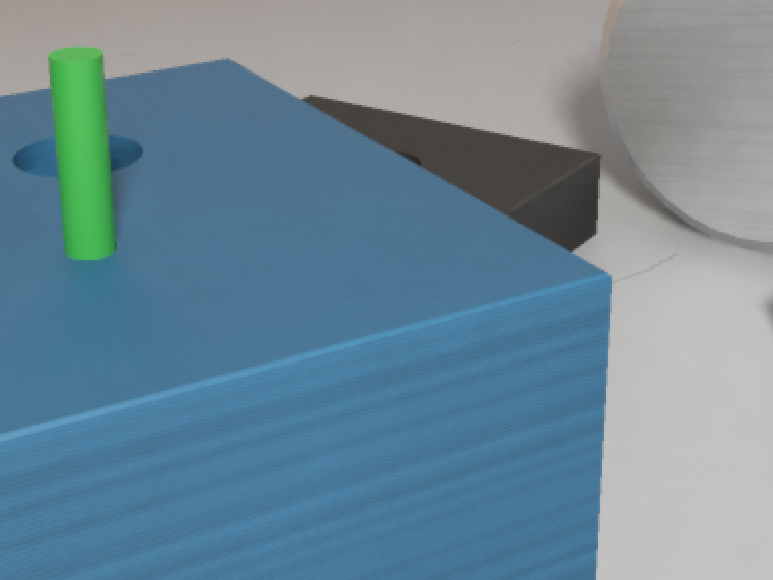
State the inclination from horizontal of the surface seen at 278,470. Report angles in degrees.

90

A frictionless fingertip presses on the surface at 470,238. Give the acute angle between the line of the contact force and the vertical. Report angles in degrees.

0

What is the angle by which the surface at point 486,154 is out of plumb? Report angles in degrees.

90

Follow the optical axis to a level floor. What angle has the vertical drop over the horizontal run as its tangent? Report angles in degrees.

25

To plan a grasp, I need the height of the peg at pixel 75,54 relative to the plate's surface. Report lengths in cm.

2.4

